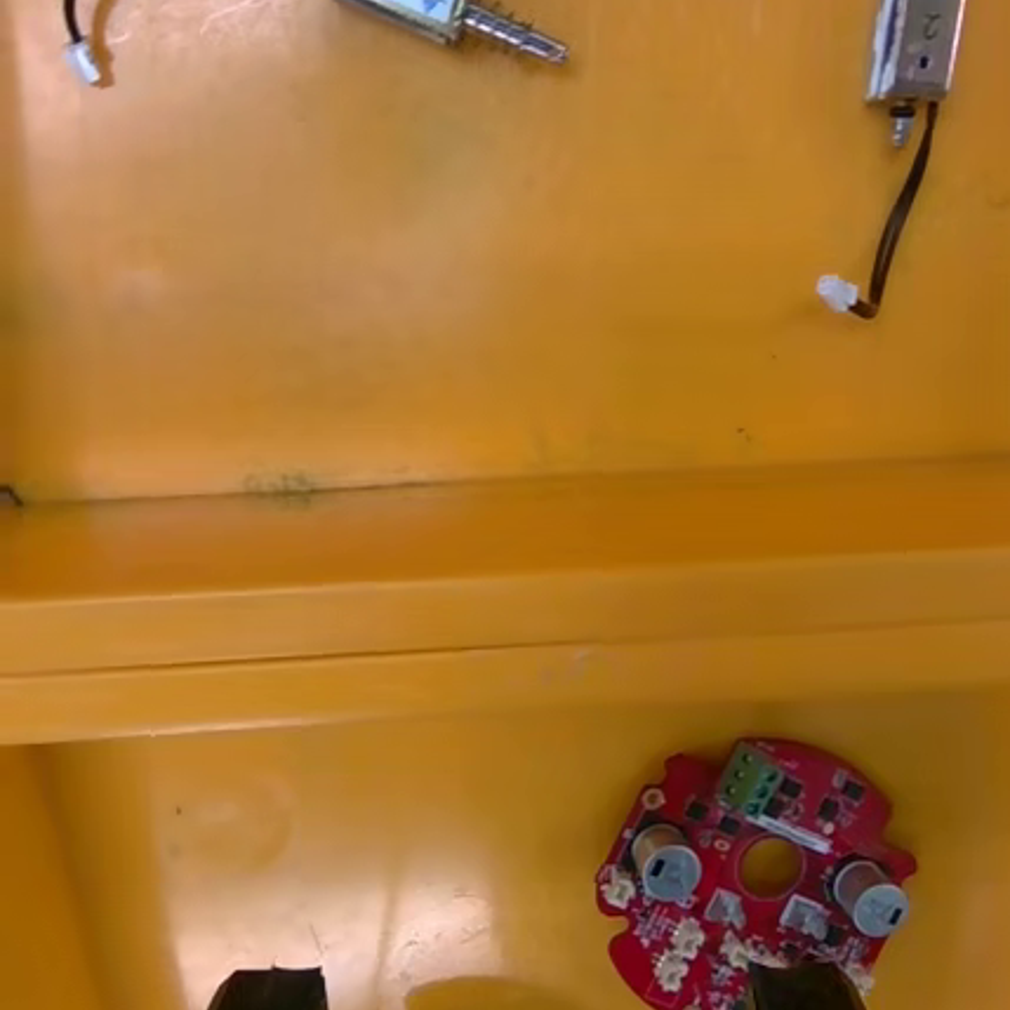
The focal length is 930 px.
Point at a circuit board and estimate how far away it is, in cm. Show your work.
Position in the image: (695, 961)
Edge pixels: (626, 921), (884, 834)
Span in the image = sqrt((884 - 626)**2 + (921 - 834)**2) = 272 px
Actual span ~ 8.0 cm
Depth = focal length * actual span / span in the image = 930 * 8.0 / 272 = 27.4 cm
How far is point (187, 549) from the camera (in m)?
0.203
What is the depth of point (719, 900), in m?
0.267
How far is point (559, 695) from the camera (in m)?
0.187
